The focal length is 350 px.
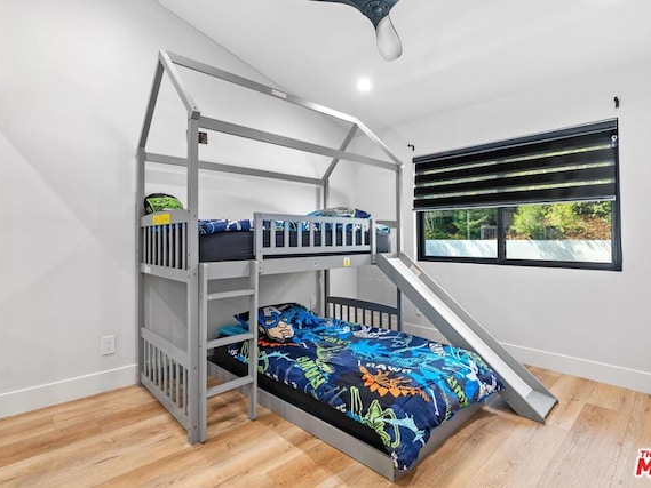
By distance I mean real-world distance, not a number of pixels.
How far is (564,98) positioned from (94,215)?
11.8 feet

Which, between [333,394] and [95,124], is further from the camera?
[95,124]

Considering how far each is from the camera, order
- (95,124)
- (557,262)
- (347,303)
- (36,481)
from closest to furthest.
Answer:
(36,481)
(95,124)
(557,262)
(347,303)

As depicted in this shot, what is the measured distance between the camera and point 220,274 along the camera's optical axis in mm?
1908

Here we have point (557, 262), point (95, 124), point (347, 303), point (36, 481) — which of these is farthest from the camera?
point (347, 303)

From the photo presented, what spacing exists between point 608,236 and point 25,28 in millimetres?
4214

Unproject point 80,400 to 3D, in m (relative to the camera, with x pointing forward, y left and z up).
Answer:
(2.31, 1.60, -1.03)

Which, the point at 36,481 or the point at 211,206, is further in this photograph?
the point at 211,206

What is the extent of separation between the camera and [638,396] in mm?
2396

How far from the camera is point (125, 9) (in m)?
2.56

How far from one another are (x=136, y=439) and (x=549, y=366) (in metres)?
2.98

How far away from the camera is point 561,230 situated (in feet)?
9.56

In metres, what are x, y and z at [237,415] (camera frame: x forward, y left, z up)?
(2.12, 0.53, -1.03)

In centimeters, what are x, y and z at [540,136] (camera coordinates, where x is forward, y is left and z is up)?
(292, -177, 88)

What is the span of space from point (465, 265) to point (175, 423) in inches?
107

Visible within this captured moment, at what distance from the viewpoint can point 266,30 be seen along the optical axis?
9.16 feet

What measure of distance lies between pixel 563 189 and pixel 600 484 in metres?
2.08

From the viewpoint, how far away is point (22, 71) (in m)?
2.16

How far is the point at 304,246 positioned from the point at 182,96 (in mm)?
1112

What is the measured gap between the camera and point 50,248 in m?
2.25

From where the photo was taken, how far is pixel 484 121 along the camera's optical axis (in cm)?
323

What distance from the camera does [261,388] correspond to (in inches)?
89.9

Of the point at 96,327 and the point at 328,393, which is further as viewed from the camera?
the point at 96,327
